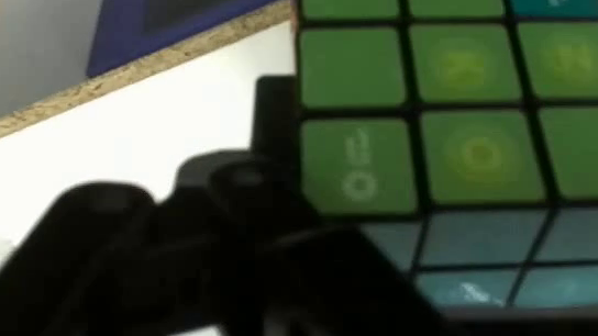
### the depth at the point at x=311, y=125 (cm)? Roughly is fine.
14 centimetres.

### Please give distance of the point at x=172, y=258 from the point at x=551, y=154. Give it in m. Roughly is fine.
0.07 metres.

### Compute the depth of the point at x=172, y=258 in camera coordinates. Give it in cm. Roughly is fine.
11 centimetres.

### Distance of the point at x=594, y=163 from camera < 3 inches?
No.

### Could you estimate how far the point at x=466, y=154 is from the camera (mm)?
138 millimetres.

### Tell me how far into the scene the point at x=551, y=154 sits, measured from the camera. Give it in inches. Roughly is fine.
5 inches.

